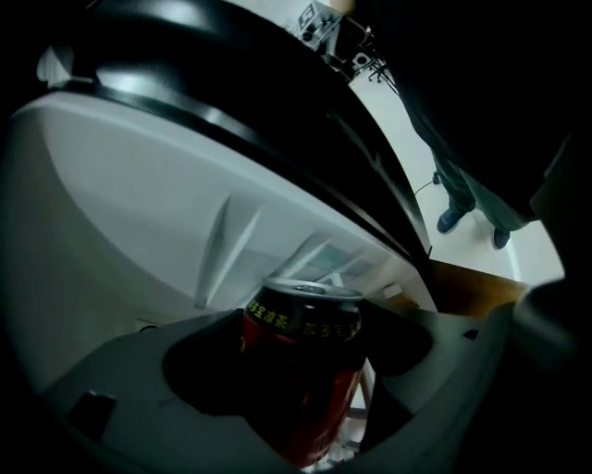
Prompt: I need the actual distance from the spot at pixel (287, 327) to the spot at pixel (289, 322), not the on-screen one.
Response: 0.4 cm

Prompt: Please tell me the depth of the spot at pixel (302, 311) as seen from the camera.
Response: 8.7 cm

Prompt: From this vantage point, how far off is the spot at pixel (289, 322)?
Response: 8.4 cm

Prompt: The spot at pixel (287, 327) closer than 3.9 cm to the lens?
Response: No

